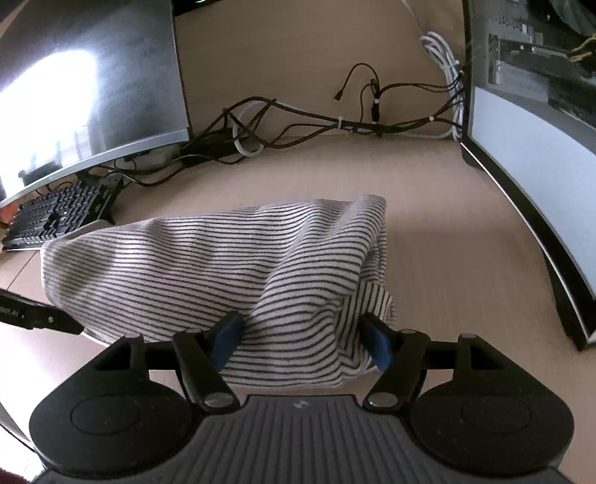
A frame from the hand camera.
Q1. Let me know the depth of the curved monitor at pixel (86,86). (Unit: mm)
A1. 256 millimetres

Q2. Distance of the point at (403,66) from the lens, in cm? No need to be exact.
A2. 35 centimetres

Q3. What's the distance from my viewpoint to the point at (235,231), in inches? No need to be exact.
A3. 7 inches

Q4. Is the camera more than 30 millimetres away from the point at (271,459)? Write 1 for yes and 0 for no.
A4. 1

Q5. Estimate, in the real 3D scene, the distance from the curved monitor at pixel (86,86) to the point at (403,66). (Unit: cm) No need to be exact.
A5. 48 centimetres

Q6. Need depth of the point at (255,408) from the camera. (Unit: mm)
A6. 54 millimetres

